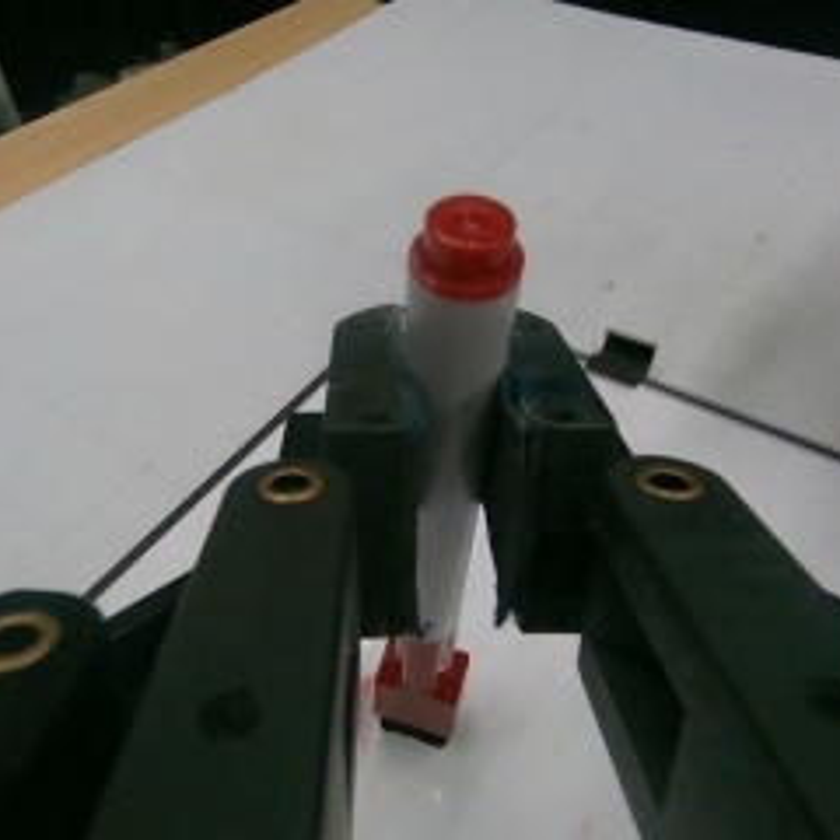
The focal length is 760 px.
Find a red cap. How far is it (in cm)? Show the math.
Pixel: (463, 253)
Endpoints: (414, 248), (519, 248)
Span in the image = 519 - 414 = 105 px
Real span ~ 1.2 cm
Distance = focal length * real span / span in the image = 760 * 1.2 / 105 = 8.7 cm
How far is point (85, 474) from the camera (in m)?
0.209
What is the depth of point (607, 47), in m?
0.411
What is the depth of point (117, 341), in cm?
24.8
